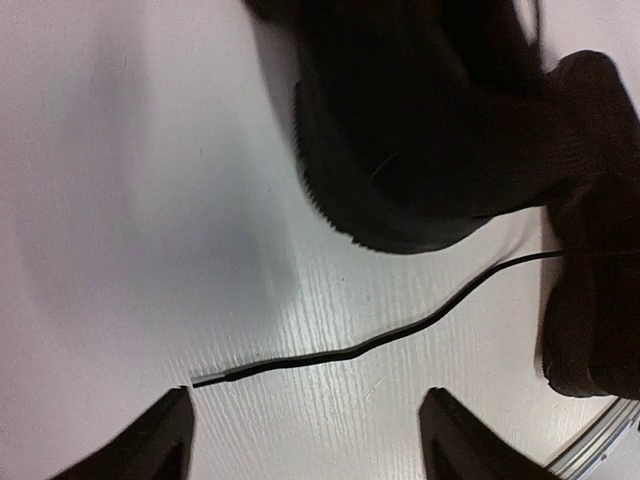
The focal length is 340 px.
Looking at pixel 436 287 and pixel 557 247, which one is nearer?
pixel 436 287

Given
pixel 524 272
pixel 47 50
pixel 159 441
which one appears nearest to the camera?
pixel 159 441

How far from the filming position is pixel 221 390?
0.537 feet

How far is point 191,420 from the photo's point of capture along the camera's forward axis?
0.303 feet

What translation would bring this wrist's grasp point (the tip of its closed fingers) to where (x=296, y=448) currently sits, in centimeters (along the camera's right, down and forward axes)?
(-0.9, 7.6, 8.2)

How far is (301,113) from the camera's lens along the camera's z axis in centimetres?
15.8

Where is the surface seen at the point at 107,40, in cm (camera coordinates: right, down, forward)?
(-10.8, -10.2, 13.8)

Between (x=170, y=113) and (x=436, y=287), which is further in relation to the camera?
(x=436, y=287)

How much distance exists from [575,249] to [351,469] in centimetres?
22.3

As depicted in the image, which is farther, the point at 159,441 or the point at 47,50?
the point at 47,50

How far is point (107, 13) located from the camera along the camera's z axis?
136 millimetres

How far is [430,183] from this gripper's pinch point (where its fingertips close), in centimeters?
7.9

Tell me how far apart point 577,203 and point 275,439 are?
0.257 metres

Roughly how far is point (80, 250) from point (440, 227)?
0.164 m

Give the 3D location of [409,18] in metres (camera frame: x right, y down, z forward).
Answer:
(0.029, -0.064, 0.084)

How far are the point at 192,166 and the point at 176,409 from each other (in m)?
0.112

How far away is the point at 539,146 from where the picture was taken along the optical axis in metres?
0.075

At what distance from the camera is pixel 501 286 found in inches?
8.25

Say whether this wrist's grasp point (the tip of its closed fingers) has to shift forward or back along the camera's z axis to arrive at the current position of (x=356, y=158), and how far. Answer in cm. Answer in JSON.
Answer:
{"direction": "forward", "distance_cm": 2.6}

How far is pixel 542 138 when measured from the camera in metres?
0.074

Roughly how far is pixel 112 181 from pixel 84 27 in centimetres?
9.2

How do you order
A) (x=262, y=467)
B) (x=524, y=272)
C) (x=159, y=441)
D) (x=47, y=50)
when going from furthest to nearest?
1. (x=524, y=272)
2. (x=262, y=467)
3. (x=47, y=50)
4. (x=159, y=441)

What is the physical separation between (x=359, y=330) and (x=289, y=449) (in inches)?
3.35

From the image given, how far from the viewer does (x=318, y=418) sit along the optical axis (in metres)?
0.179

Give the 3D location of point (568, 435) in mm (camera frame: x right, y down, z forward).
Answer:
(293, 230, 264)

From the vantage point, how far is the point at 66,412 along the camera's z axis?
0.140 m

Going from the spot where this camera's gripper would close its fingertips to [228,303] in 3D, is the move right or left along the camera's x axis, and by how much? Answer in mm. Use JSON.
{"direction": "left", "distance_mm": 42}
